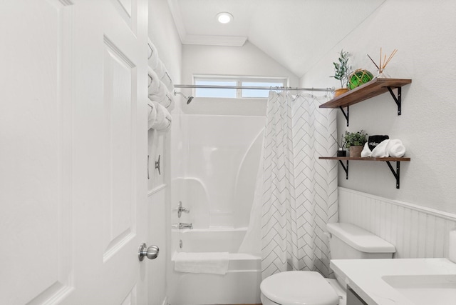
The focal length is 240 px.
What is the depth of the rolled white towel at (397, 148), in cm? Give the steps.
Opposite edges: (386, 149), (405, 149)
Real size: about 10.1 cm
Size in the image = 405 - 386 = 19 px
Depth = focal length * real size / size in the image = 240 * 10.1 / 19 = 127.6 cm
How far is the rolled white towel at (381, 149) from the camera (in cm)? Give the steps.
Opposite edges: (371, 155), (389, 155)
Real size: about 10.1 cm
Size in the image = 389 - 371 = 18 px
Depth = focal length * real size / size in the image = 240 * 10.1 / 18 = 134.7 cm
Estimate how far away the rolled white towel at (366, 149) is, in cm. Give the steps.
Opposite edges: (367, 142), (361, 157)
Real size: about 9.7 cm
Size in the image = sqrt((367 - 361)^2 + (157 - 142)^2) = 16 px
Depth = focal length * real size / size in the image = 240 * 9.7 / 16 = 145.5 cm
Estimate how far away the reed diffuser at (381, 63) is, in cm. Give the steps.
Opposite edges: (366, 54), (395, 54)
Real size: about 17.0 cm
Size in the image = 395 - 366 = 29 px
Depth = focal length * real size / size in the image = 240 * 17.0 / 29 = 140.7 cm
